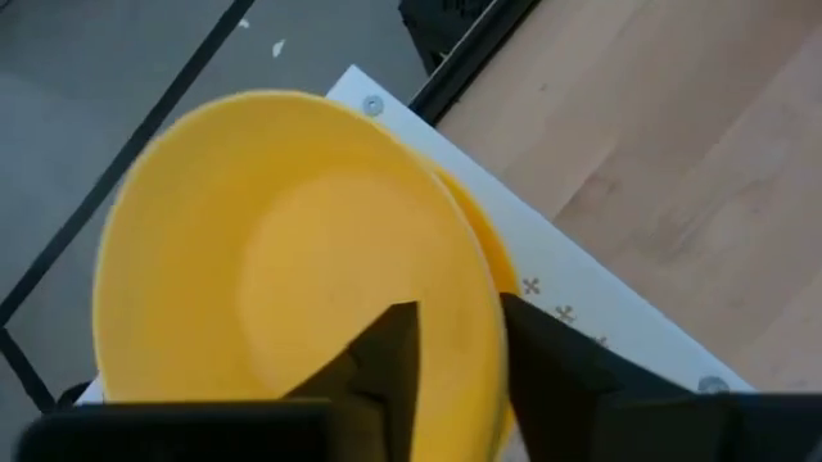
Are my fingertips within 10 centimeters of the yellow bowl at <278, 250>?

yes

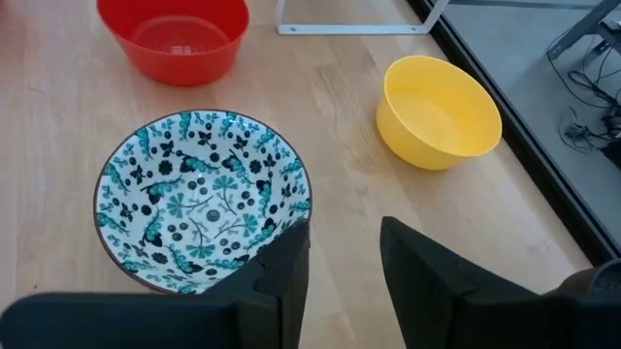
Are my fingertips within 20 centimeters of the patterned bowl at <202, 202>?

yes

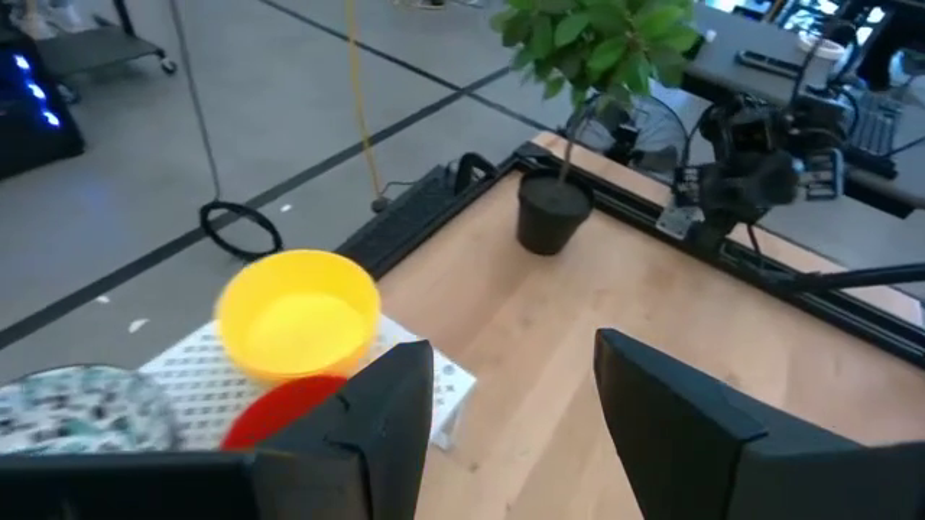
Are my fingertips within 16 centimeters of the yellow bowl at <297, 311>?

no

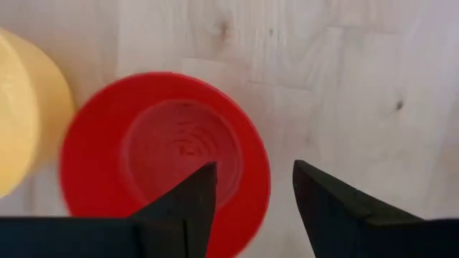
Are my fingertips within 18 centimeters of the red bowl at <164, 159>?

yes

